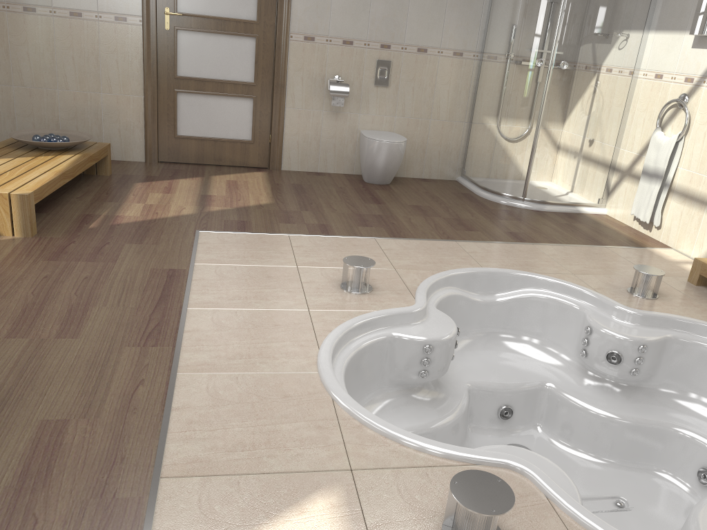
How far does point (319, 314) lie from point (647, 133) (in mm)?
3021

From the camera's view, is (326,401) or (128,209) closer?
(326,401)

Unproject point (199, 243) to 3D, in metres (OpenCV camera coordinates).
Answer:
(-0.80, -0.11, 3.18)

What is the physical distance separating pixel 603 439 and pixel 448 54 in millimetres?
3314

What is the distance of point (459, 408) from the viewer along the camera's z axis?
8.83 ft

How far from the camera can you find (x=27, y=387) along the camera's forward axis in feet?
6.04

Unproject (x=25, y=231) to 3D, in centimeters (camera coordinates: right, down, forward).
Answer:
(-161, -16, 301)

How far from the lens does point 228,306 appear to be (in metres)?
2.50

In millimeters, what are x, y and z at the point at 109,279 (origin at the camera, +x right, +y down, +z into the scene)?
(-1052, 64, 2639)

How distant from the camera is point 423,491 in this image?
159 cm

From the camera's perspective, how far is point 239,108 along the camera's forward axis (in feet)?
15.9

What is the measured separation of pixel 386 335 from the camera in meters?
2.52

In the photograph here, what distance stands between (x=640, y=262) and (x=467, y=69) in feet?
7.36

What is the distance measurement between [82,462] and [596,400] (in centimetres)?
225

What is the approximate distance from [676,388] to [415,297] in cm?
131

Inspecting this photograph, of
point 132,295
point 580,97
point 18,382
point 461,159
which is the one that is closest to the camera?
point 18,382

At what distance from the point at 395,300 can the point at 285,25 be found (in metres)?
2.82

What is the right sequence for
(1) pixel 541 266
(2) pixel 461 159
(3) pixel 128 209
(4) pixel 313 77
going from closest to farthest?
(1) pixel 541 266
(3) pixel 128 209
(4) pixel 313 77
(2) pixel 461 159

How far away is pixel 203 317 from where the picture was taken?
2.39 metres

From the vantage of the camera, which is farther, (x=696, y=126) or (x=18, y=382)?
(x=696, y=126)

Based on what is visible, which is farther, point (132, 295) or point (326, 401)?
point (132, 295)

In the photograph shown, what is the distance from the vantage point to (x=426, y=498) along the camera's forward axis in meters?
1.56

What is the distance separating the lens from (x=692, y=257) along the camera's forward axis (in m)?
3.82
